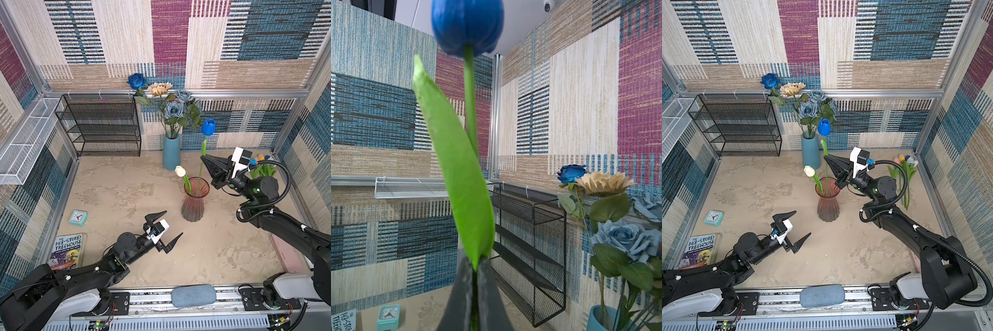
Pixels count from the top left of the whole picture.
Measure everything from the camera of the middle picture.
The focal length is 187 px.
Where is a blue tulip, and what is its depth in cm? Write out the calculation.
Position in the image: (468, 25)
Opposite edges: (432, 28), (503, 28)
Apparent span = 503 - 432 = 71 px
True span: about 3.5 cm
Depth = focal length * true span / apparent span = 187 * 3.5 / 71 = 9.2 cm
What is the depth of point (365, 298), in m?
0.67
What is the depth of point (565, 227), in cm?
51.3
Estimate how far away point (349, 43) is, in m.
0.62
